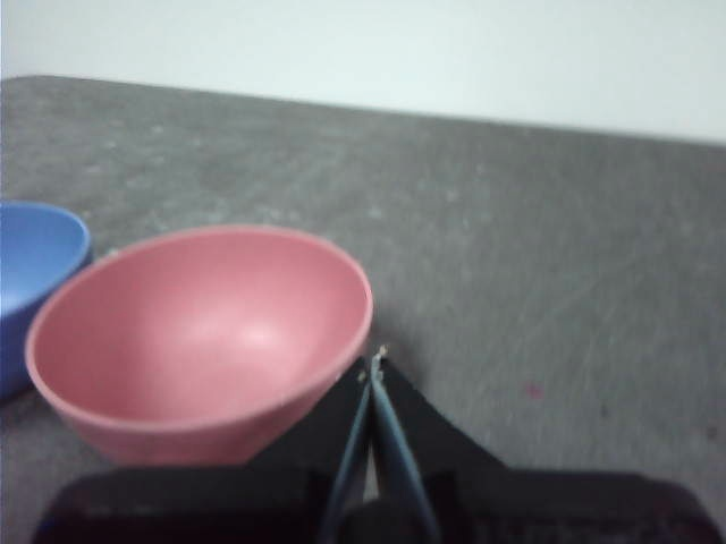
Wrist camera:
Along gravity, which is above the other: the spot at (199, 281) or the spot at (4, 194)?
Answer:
the spot at (199, 281)
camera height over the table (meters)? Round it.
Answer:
approximately 0.22 m
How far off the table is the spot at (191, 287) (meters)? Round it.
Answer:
approximately 0.04 m
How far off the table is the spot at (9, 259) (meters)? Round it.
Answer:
approximately 0.04 m
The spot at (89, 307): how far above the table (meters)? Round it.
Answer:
approximately 0.06 m
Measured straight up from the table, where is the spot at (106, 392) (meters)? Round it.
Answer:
approximately 0.03 m
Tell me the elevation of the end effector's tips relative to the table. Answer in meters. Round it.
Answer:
approximately 0.12 m
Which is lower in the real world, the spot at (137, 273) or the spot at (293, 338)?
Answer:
the spot at (293, 338)
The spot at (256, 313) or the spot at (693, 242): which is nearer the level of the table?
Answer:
the spot at (693, 242)
